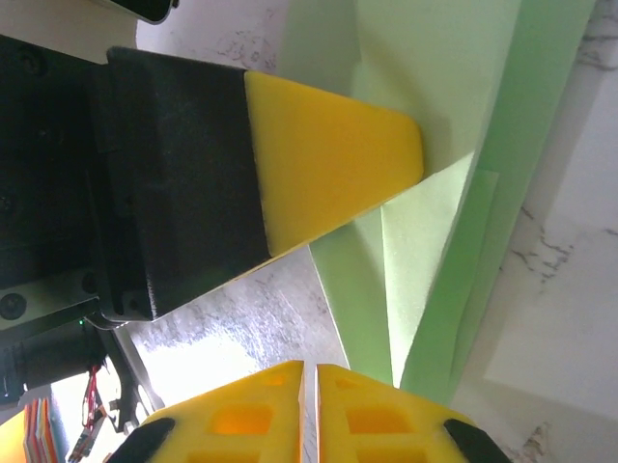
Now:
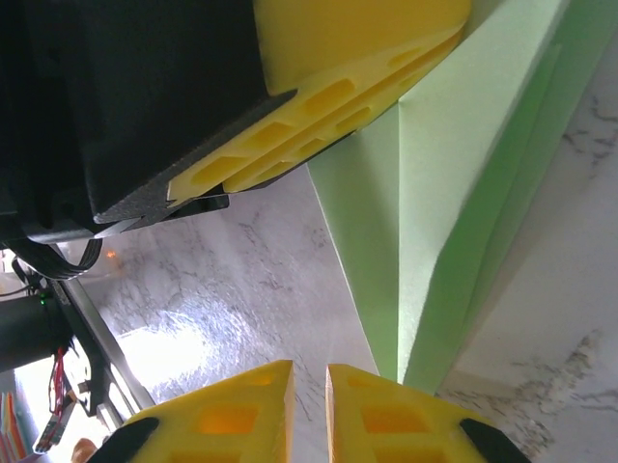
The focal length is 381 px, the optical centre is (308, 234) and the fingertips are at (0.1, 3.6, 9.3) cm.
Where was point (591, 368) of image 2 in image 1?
[543, 455]
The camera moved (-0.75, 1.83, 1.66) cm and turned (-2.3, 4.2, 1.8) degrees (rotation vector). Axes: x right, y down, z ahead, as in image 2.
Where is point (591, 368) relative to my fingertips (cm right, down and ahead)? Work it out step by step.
Match in image 1: (543, 455)
Lens distortion: small
With the camera's turn undone = (543, 455) rotated by (2.3, -4.2, -1.8) degrees = (508, 420)
Shift in x = 508 - 591 = -83 px
Pixels from centre = 508 - 308 = 200 px
Depth = (focal length * move right - pixels from centre * move ahead) / shift = (381 * (-0.75) - 200 * 1.66) / (-83) = (-285.75 - 332) / (-83) = -617.75 / (-83) = 7.4 cm
Right of the camera = (x - centre x) * depth / focal length = (591 - 308) * 7.4 / 381 = 5.5 cm
Down from the camera = (y - centre y) * depth / focal length = (368 - 234) * 7.4 / 381 = 2.6 cm
Offset = (right, down, depth) - fingertips = (5.5, 2.6, 7.4) - (0.1, 3.6, 9.3) = (5.4, -1.0, -1.9) cm
If I closed now, would that point be between the fingertips? no
